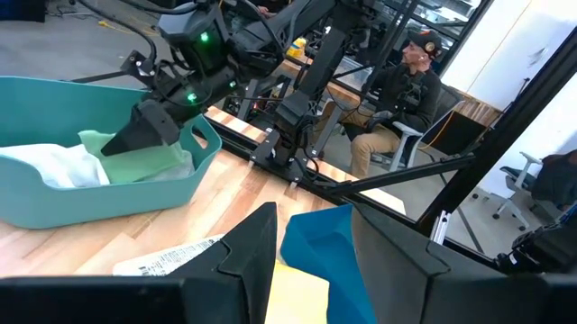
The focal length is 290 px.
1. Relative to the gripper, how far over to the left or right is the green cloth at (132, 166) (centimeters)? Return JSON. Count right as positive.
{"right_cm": -23.3}
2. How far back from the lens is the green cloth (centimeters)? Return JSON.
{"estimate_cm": 40.9}
